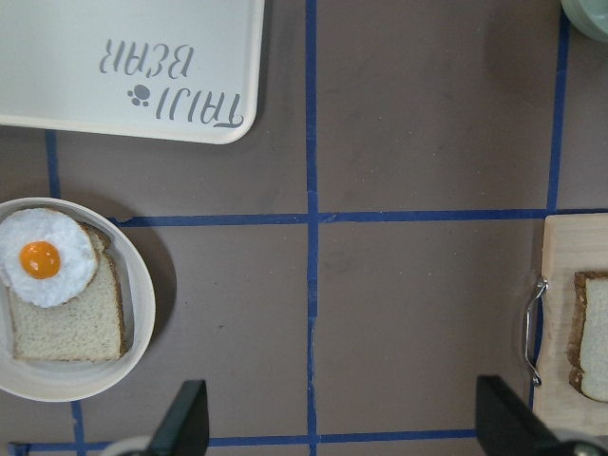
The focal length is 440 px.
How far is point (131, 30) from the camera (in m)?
0.396
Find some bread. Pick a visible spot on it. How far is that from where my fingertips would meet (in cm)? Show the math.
Where the fingertips would meet: pixel (338, 387), depth ≈ 16.0 cm
Bread: pixel (587, 346), depth ≈ 43.0 cm
Ahead = object depth − fingertip depth = 43.0 − 16.0 = 27.0 cm
Right of the fingertips ≈ 26.4 cm
Down from the fingertips ≈ 5.8 cm
Straight-line distance = √(ahead² + right² + down²) = √(27.0² + 26.4² + 5.8²) = 38.2 cm
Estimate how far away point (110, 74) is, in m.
0.401
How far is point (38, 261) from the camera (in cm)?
39.8
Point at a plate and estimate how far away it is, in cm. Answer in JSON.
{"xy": [39, 380], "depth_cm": 43.7}
